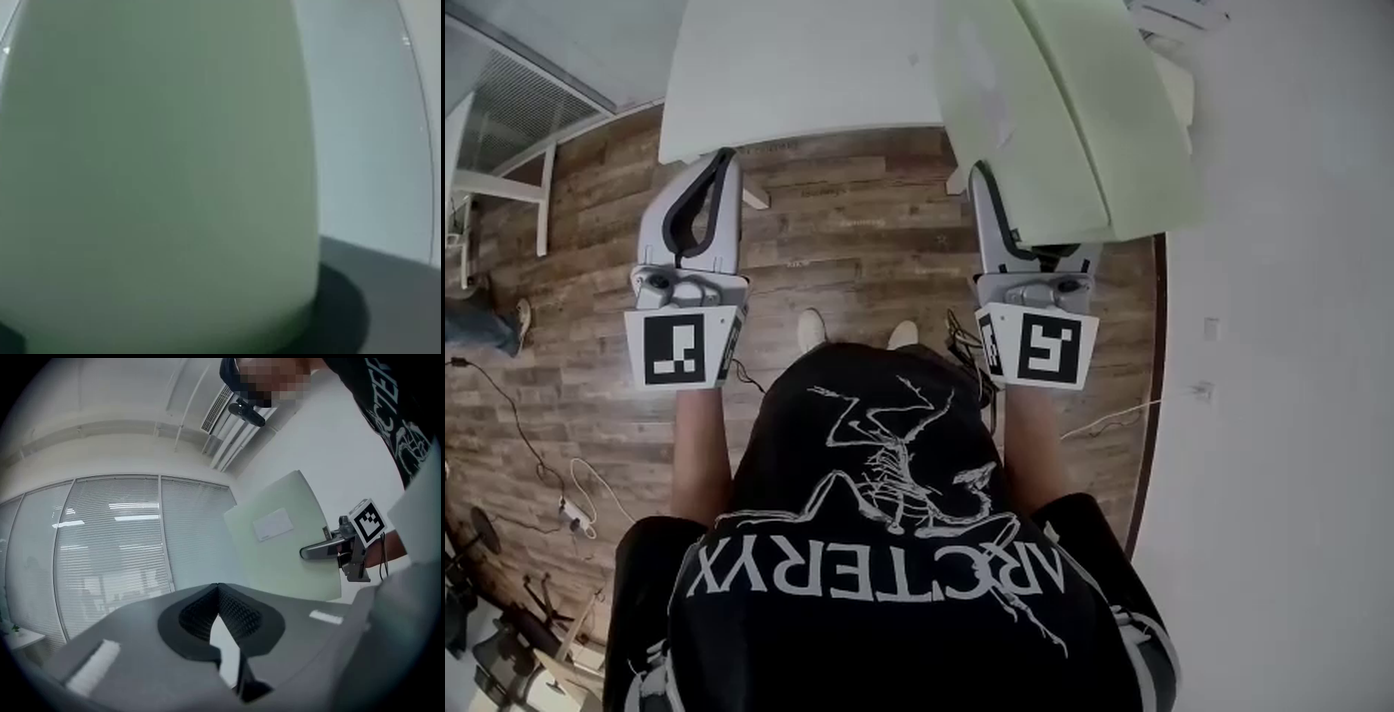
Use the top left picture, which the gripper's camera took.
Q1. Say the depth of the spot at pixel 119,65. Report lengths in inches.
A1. Its depth is about 2.1 inches.

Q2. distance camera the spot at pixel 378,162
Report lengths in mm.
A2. Maybe 1006 millimetres.

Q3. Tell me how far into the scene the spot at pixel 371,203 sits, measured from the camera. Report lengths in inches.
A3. That's 39.0 inches.

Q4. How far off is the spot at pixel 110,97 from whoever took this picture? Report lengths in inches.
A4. The depth is 2.2 inches.

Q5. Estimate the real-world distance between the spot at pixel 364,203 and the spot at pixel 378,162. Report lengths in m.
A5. 0.162 metres

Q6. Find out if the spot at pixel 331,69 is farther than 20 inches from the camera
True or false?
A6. True.

